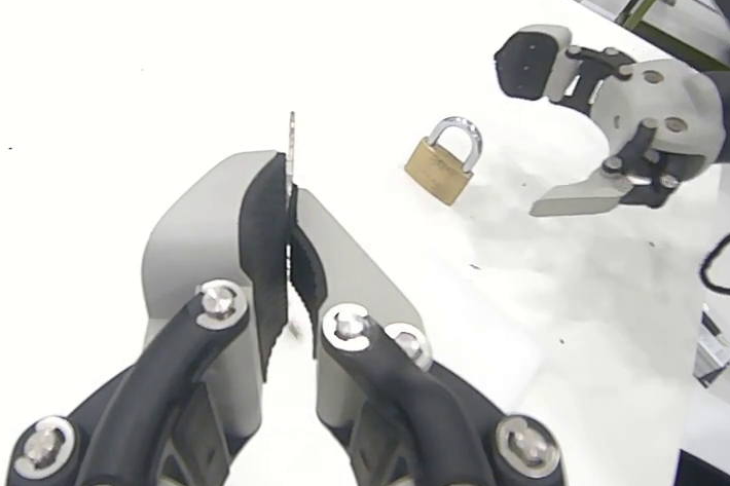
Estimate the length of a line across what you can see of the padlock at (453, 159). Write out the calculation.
Actual size: about 4.2 cm
Opposite edges: (422, 139), (472, 172)
Size in pixels = sqrt((472 - 422)^2 + (172 - 139)^2) = 60 px
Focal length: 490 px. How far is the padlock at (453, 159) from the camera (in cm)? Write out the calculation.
Depth = focal length * actual size / size in pixels = 490 * 4.2 / 60 = 34.3 cm
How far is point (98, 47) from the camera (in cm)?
38.3
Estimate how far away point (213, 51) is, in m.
0.413
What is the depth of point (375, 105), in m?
0.418
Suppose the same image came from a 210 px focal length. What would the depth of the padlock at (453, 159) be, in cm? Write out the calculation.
Depth = focal length * actual size / size in pixels = 210 * 4.2 / 60 = 14.7 cm
